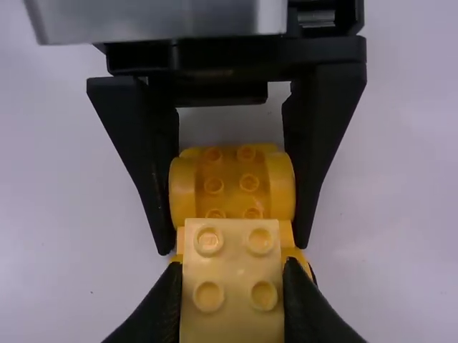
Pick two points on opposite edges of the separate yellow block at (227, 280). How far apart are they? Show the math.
True span ≈ 3.0 cm
Endpoints: (183, 280), (281, 280)
Apparent span = 281 − 183 = 98 px
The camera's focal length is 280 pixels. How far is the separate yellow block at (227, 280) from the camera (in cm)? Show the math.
Depth = focal length × true span ÷ apparent span = 280 × 3.0 ÷ 98 = 8.6 cm
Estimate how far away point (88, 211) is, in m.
0.148
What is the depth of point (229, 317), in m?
0.081
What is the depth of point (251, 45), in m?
0.094
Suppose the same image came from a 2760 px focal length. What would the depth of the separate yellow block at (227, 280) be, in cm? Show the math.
Depth = focal length × true span ÷ apparent span = 2760 × 3.0 ÷ 98 = 84.5 cm
